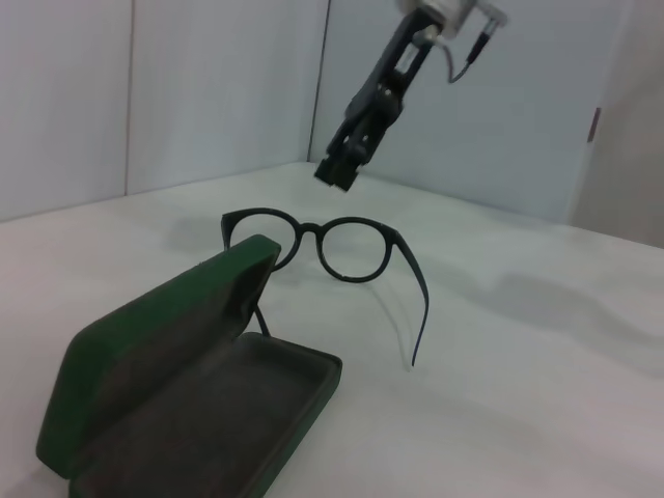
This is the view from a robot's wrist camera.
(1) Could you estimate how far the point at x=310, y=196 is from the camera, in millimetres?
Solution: Approx. 778 mm
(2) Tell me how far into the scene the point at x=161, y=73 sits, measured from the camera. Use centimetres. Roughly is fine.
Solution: Approx. 63 cm
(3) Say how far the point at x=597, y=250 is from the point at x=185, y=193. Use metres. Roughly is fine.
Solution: Approx. 0.48 m
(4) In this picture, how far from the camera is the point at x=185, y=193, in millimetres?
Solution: Approx. 696 mm
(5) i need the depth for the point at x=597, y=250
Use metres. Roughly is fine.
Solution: Approx. 0.74 m
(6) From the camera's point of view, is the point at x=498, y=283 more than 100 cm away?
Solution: No
